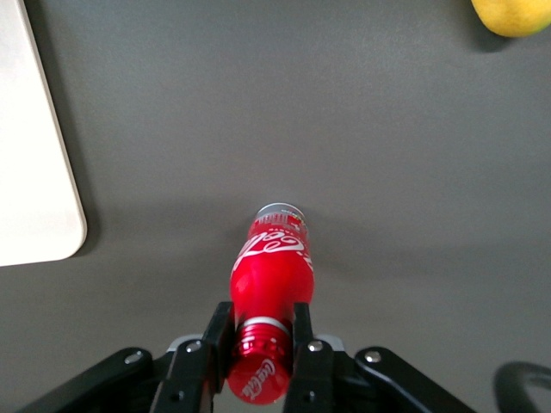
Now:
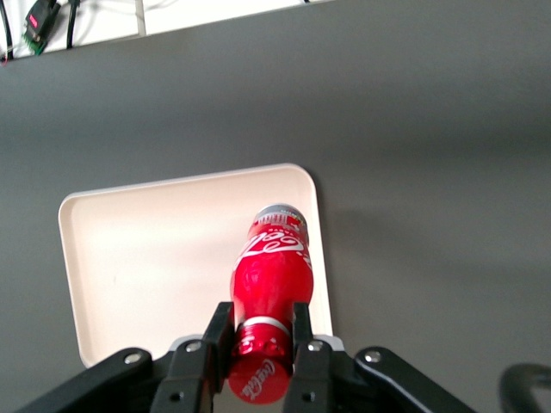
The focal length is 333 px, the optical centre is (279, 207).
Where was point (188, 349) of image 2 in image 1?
on the gripper
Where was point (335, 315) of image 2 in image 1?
[75, 173]
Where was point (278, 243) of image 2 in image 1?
moved
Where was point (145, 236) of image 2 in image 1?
out of view
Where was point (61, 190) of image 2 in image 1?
out of view
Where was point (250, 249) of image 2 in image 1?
moved
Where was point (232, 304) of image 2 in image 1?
on the gripper
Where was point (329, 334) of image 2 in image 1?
[70, 199]
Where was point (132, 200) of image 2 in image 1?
out of view
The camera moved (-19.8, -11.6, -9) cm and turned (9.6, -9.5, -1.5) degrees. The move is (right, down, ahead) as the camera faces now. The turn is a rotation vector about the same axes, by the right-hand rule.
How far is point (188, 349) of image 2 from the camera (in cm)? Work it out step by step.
Same point in image 1: it moves with the camera, so can't triangulate
Estimated depth ≈ 10.9 cm
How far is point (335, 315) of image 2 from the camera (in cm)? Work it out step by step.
Same point in image 1: (75, 173)
Lens distortion: small
With the camera's turn undone = (75, 173) rotated by (-9.6, 9.5, 1.5) degrees = (145, 225)
Parallax in x = 145 - 335 = -190 px
Pixels from centre = 145 - 279 = -134 px
Depth = (focal length · move right - pixels from centre · move ahead) / parallax = (333 · (-19.8) - (-134) · (-9)) / (-190) = (-6593.4 - 1206) / (-190) = -7799.4 / (-190) = 41.0 cm
